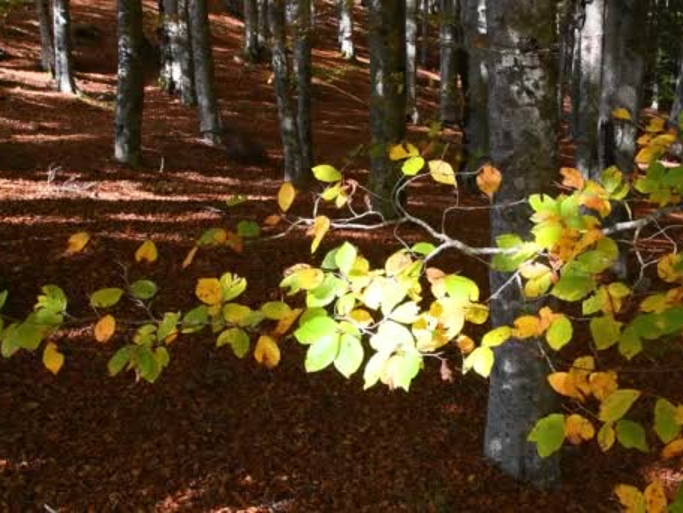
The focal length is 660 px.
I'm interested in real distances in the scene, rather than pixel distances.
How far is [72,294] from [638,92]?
7516 millimetres

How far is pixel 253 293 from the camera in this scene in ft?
24.0

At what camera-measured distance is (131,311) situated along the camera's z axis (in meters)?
6.48

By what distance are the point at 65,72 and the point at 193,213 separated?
1157 centimetres

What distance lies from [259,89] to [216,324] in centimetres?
2401

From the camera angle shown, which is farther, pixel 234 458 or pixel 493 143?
pixel 234 458

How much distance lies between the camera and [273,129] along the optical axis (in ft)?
62.9

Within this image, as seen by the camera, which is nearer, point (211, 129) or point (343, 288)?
point (343, 288)

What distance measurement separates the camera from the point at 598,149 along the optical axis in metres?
9.37

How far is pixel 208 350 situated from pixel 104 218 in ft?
10.7

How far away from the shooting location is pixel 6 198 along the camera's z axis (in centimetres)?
882

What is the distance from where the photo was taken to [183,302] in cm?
680

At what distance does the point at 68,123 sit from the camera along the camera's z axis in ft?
50.2

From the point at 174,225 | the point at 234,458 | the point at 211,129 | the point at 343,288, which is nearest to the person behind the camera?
the point at 343,288

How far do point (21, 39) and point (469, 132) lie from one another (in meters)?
20.3

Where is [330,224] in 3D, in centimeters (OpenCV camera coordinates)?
(-4, -11, 222)

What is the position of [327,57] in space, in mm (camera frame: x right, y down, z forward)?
(-710, -9865, 32631)

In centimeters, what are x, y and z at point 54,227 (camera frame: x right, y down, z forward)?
(-346, -35, 794)

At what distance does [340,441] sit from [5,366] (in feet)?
9.35

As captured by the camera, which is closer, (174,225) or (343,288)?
(343,288)

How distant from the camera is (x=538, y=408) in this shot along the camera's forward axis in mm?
4826

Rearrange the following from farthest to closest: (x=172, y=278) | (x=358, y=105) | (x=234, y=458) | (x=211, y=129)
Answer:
(x=358, y=105) → (x=211, y=129) → (x=172, y=278) → (x=234, y=458)

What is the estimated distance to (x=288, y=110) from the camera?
11757mm
